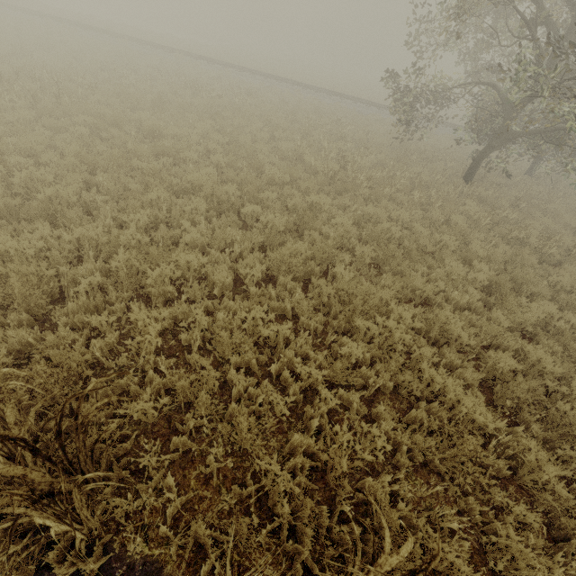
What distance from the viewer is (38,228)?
5.45 m

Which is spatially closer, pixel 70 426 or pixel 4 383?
pixel 4 383

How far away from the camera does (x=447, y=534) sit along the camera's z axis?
3.11 metres

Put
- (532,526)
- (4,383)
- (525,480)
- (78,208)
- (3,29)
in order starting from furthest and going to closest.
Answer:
1. (3,29)
2. (78,208)
3. (525,480)
4. (532,526)
5. (4,383)

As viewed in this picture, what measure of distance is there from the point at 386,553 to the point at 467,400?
2477mm

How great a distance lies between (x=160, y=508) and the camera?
9.80 feet

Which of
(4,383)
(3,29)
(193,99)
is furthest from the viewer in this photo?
(3,29)

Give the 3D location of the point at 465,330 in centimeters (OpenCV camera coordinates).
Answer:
(338, 81, 547)

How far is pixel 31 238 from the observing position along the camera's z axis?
16.7 feet

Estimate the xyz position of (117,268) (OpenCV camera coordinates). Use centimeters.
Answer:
(-302, -34, 511)

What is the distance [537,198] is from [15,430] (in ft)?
61.7

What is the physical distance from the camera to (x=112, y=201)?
6.64m

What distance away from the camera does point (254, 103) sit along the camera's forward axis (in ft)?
55.2

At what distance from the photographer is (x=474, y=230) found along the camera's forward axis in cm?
914

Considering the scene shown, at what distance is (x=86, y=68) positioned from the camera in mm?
14797

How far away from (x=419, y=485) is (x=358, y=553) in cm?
153

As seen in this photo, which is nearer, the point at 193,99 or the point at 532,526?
the point at 532,526

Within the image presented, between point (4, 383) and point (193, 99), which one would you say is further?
point (193, 99)

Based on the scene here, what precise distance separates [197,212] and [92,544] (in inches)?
235

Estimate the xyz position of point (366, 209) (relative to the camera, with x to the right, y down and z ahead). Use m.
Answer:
(2.36, -2.36, 8.62)

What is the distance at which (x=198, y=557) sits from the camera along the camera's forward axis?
109 inches

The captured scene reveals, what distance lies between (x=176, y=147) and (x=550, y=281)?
11356mm

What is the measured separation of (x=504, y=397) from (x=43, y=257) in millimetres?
7825
